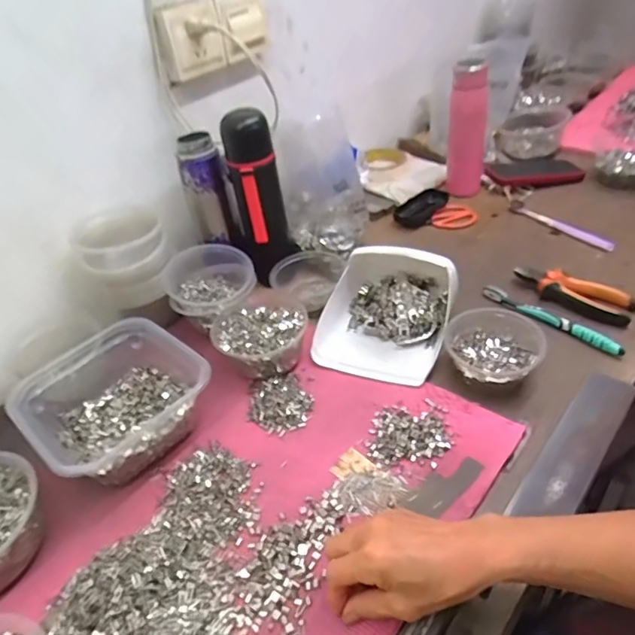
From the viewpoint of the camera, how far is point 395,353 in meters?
0.620

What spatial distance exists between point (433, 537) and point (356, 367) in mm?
259

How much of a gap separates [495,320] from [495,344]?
2.7cm

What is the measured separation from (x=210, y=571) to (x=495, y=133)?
0.934 m

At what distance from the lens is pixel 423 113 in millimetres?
1114

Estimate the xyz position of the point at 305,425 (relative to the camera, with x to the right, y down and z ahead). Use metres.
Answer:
(-0.014, 0.118, 0.553)

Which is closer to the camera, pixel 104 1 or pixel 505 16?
pixel 104 1

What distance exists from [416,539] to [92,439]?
376 millimetres

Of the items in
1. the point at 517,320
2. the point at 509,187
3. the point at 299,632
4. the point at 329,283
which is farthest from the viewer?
the point at 509,187

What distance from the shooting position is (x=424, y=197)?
2.982 feet

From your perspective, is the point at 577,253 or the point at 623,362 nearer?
the point at 623,362

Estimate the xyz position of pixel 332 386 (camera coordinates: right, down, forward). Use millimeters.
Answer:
(18, 80, 590)

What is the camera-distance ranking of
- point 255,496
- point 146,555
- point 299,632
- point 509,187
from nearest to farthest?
point 299,632, point 146,555, point 255,496, point 509,187

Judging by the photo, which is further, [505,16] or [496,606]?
[505,16]

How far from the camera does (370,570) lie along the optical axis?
359 millimetres

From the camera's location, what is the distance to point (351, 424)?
0.547 m

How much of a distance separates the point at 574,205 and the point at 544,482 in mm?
559

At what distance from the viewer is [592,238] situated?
0.757m

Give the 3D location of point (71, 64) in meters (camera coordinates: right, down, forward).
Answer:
(-0.301, -0.309, 0.619)

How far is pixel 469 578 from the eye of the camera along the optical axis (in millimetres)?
348

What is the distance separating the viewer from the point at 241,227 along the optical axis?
0.746 m

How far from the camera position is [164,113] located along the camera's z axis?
709mm

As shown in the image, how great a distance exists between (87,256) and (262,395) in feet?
0.902
